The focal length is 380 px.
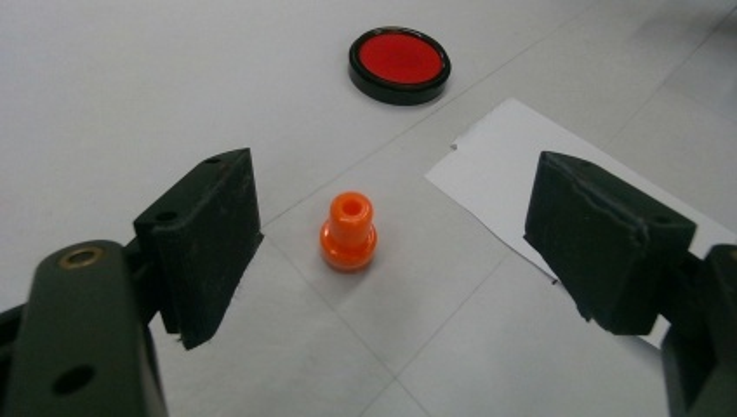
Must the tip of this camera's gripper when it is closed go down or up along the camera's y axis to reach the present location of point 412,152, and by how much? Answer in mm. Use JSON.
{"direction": "up", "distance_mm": 29}

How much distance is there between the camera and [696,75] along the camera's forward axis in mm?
299

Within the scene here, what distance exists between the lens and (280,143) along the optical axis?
21.4cm

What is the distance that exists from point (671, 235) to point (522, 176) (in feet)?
0.507

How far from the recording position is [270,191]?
19.5cm

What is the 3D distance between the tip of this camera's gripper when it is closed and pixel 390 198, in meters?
0.093

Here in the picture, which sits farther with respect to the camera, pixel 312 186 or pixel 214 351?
pixel 312 186

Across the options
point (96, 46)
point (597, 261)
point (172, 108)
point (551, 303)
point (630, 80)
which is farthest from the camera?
point (630, 80)

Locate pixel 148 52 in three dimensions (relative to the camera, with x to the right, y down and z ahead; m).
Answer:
(-0.144, -0.102, 0.245)

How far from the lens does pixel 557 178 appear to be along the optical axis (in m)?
0.095

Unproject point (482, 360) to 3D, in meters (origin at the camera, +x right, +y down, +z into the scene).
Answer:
(0.048, 0.064, 0.159)

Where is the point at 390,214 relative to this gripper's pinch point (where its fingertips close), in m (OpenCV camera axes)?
(0.006, 0.008, 0.087)

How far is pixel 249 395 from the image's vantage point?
0.466ft

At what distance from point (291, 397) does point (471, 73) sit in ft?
0.769

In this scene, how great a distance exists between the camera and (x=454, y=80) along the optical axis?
0.863 ft

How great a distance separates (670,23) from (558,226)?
14.90 inches

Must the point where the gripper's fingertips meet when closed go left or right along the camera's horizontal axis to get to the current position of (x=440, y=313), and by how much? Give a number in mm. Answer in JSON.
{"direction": "right", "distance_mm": 27}

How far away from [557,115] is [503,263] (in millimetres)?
128

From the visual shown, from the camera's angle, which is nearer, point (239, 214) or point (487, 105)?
point (239, 214)

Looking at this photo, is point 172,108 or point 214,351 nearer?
point 214,351

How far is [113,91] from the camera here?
0.730 feet

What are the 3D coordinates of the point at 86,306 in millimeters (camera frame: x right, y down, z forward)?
(-43, 15, 57)

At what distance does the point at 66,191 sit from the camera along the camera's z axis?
0.181 metres

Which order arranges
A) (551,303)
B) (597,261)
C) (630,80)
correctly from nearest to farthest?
1. (597,261)
2. (551,303)
3. (630,80)

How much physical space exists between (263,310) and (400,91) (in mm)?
151

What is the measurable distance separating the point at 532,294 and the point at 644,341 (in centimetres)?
5.2

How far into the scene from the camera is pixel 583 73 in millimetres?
284
